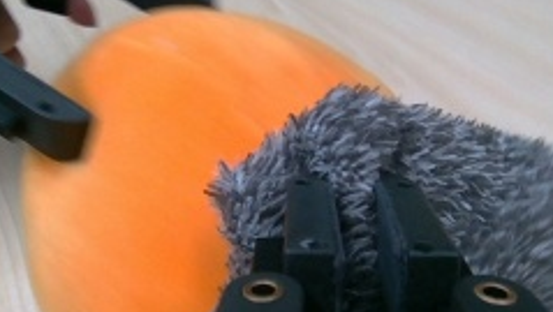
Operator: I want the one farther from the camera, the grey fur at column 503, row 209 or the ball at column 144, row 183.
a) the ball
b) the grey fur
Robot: a
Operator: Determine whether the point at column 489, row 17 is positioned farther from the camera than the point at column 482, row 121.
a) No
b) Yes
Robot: b
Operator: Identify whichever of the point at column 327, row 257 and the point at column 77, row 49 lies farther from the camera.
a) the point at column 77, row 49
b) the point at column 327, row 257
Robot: a
